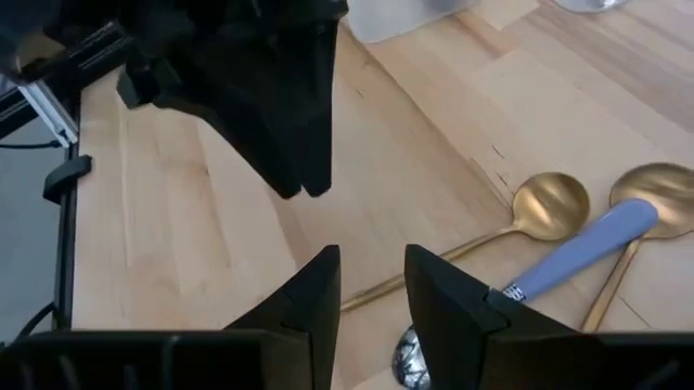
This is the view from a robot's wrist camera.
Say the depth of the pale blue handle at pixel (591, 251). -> about 7.4 inches
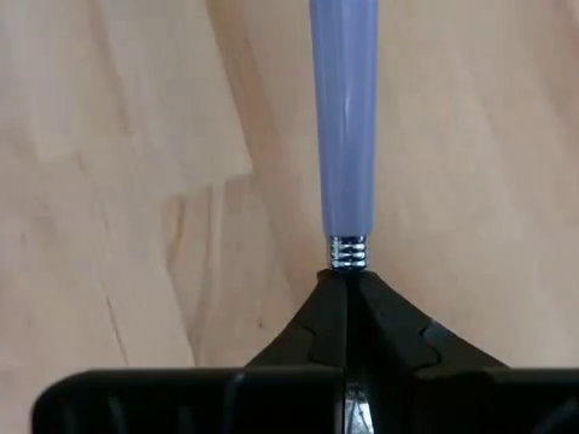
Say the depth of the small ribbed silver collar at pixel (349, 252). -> about 4.1 inches
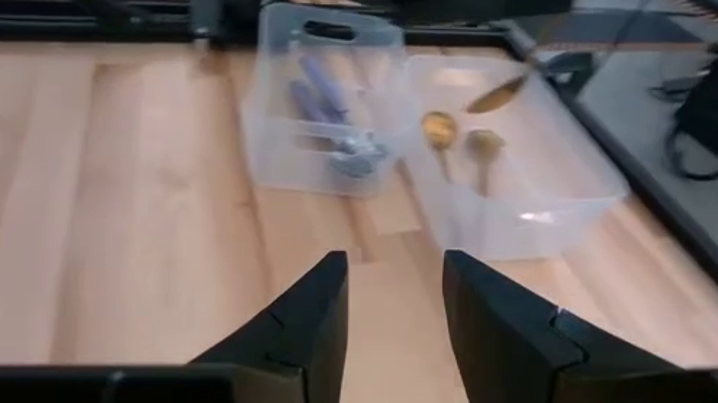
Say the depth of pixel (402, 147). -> about 16.1 inches
